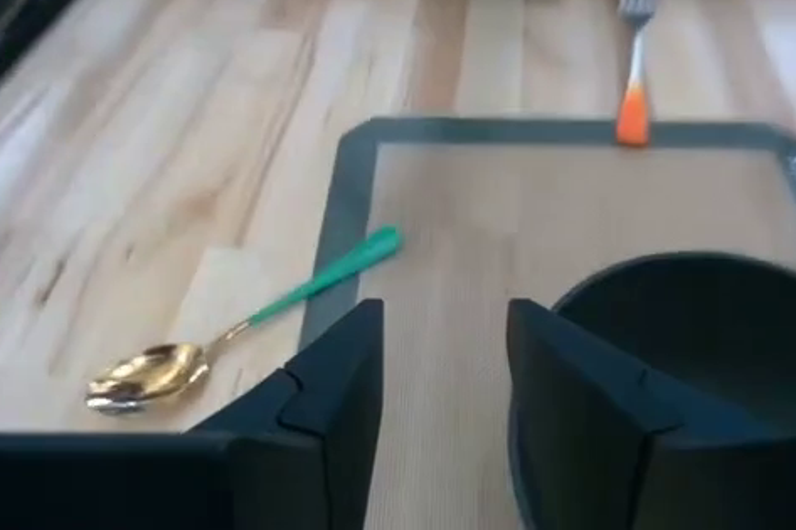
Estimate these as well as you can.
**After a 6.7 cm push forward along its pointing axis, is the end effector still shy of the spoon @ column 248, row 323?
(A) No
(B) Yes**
(B) Yes

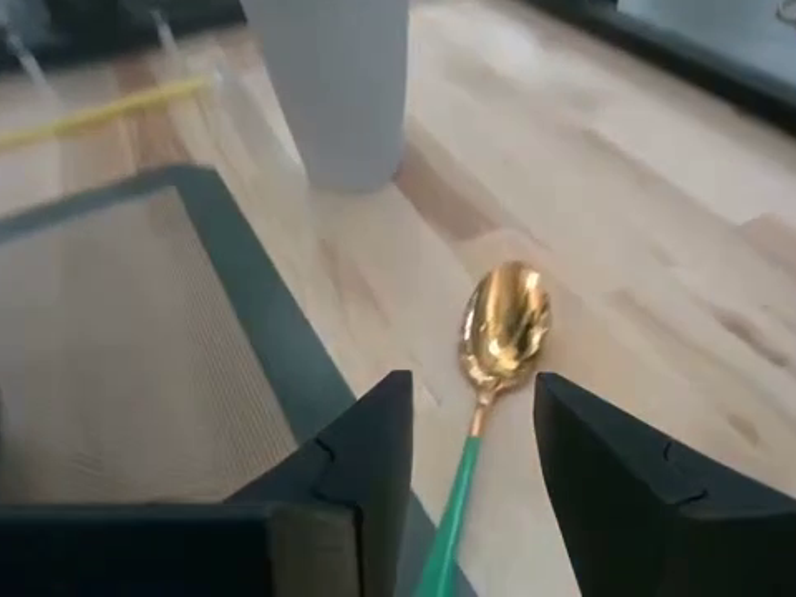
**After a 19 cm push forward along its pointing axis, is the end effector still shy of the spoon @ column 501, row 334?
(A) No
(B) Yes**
(A) No

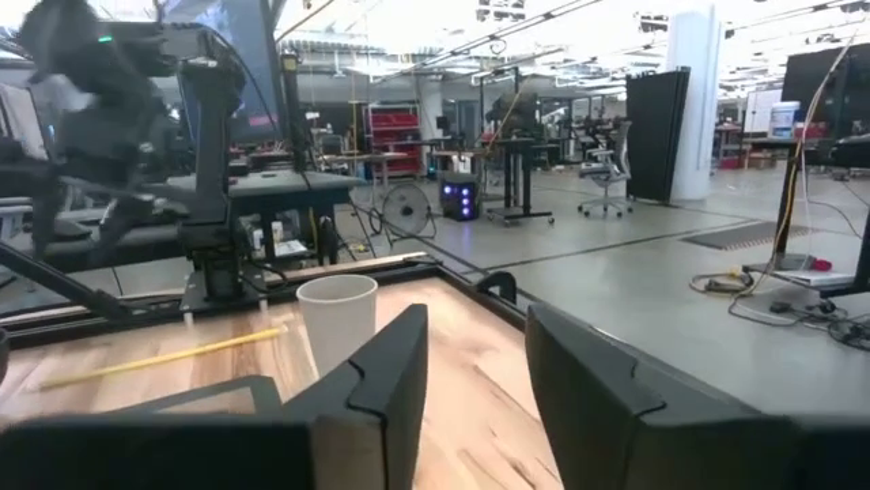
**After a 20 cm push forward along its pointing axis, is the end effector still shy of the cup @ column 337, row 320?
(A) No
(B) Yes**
(B) Yes

